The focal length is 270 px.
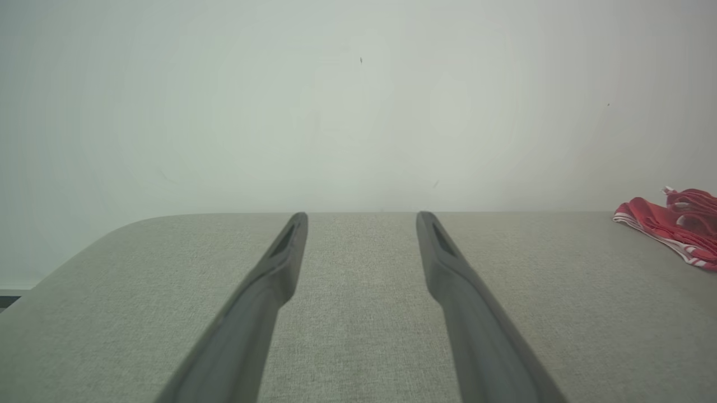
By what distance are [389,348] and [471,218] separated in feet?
1.014

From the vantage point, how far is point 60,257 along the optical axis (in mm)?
600

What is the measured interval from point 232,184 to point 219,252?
287 millimetres

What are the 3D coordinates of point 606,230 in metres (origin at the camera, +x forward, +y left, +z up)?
(0.438, -0.414, -0.028)

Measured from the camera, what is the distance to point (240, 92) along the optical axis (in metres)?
0.511

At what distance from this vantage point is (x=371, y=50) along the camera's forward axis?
50.5cm

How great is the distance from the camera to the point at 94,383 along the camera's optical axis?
18.9 cm

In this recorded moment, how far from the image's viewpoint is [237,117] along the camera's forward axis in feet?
1.734

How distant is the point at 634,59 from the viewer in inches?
21.82

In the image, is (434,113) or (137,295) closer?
(137,295)

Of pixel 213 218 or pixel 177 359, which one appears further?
pixel 213 218

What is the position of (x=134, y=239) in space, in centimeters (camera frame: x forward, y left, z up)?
(37.1, 31.7, -3.7)

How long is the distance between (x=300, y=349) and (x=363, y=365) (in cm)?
5.3

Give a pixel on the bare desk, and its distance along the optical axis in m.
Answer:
[358, 313], 0.255 m

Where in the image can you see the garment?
(666,224)

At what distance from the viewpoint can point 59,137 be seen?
50.1 cm

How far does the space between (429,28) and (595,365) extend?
557 mm

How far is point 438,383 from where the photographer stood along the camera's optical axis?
0.659ft

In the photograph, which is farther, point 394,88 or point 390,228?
point 394,88
